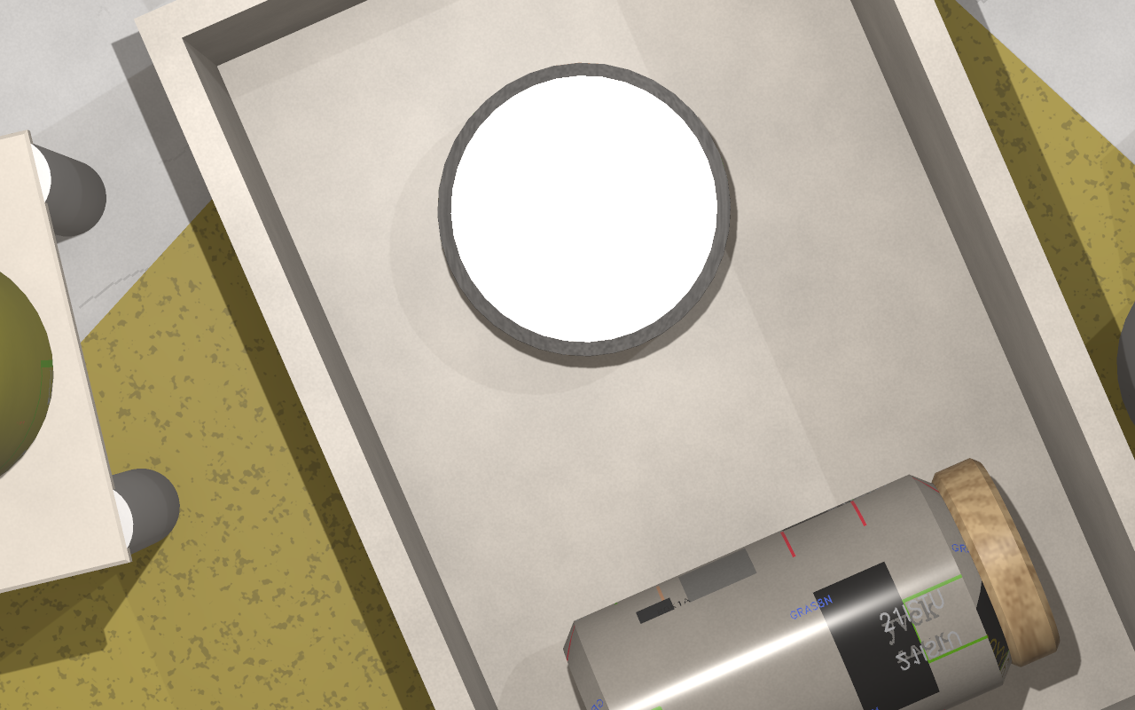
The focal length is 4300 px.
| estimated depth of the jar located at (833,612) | 4.0 feet |
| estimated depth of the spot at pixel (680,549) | 4.2 feet |
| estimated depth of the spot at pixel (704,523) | 4.2 feet |
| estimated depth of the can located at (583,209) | 4.1 feet |
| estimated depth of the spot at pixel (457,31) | 4.2 feet |
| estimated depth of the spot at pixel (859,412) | 4.2 feet |
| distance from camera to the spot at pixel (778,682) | 4.0 feet |
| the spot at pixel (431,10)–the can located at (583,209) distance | 0.3 feet |
